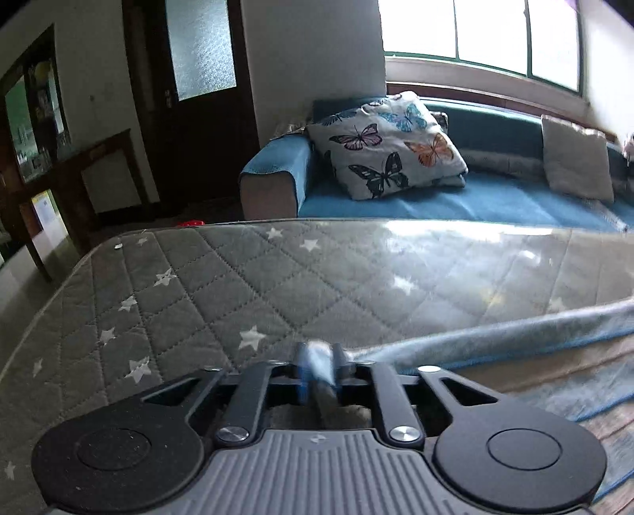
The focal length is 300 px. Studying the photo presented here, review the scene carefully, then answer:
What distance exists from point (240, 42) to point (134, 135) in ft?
3.180

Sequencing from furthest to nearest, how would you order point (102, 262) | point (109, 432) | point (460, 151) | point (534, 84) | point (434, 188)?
point (534, 84) → point (460, 151) → point (434, 188) → point (102, 262) → point (109, 432)

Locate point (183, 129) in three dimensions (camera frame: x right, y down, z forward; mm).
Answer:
(-966, -1051, 1723)

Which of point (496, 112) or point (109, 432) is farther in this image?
point (496, 112)

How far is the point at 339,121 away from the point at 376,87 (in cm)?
44.8

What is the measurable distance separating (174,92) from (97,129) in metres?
0.667

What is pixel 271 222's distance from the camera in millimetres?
355

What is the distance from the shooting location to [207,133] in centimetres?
171.8

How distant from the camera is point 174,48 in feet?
4.712

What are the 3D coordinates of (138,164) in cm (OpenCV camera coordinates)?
(-131.5, -82.8, 171.7)

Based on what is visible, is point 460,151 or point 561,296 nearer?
point 561,296

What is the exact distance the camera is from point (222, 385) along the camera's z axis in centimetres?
9.0

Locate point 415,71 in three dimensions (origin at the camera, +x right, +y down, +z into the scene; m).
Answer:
(0.710, -1.531, 1.685)

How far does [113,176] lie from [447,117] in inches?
90.98

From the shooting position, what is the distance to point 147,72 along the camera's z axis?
140.2cm

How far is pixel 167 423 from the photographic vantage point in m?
0.060

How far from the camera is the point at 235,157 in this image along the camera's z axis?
1794 mm

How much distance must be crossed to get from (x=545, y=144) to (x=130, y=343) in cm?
196.4

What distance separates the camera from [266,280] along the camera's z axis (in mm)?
268

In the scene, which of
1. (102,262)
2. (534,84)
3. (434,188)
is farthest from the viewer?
(534,84)

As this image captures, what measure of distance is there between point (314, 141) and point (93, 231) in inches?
83.63

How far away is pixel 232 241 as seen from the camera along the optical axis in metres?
0.328

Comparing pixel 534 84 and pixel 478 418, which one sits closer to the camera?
pixel 478 418
